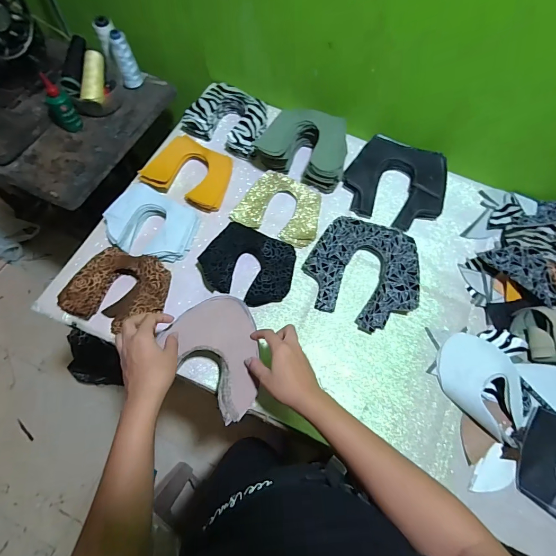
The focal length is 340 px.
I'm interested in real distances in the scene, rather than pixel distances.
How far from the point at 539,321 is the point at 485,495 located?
0.945 feet

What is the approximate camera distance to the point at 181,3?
0.72 m

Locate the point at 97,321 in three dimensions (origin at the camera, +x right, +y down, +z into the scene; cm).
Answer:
(-31.7, 7.7, 59.7)

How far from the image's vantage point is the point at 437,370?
56.1 cm

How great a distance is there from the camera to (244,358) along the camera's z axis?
0.51 meters

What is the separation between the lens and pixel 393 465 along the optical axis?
0.36 meters

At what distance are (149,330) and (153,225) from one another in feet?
0.89

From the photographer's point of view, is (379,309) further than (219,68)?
No

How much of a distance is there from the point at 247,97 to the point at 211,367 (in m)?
0.57

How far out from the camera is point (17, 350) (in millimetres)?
1309

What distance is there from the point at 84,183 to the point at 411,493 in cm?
76.9

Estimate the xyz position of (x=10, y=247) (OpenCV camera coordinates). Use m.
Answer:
(-1.074, -0.124, 1.368)

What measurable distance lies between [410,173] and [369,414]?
47.6 cm

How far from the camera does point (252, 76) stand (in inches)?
29.98

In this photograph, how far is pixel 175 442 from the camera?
124.8cm

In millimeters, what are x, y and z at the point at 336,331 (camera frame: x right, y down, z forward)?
(100, 91, 583)

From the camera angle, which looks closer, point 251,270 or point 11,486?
point 251,270

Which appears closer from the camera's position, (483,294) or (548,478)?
(548,478)

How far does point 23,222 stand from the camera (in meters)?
1.43

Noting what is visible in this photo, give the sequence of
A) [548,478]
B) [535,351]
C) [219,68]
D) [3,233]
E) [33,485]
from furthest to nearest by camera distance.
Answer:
[3,233], [33,485], [219,68], [535,351], [548,478]

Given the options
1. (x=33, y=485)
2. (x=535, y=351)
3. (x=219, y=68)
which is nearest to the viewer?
(x=535, y=351)

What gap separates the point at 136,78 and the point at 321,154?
49.6cm

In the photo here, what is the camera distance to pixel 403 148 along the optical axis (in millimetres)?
707
